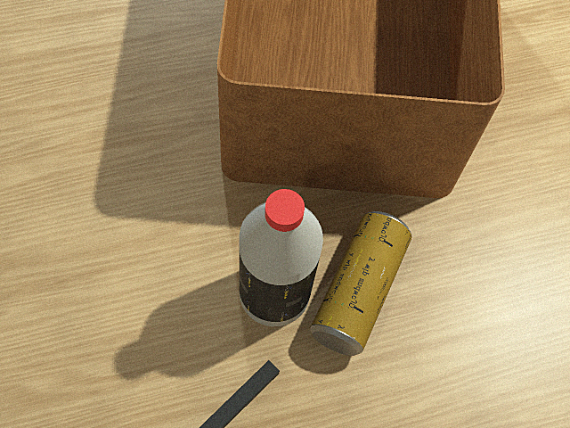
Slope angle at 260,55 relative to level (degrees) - 0°
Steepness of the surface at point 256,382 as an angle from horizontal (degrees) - 1°
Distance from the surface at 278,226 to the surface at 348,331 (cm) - 16 centimetres
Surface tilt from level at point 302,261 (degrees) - 61°
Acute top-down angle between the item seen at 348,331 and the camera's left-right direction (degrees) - 65°
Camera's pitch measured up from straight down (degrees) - 25°
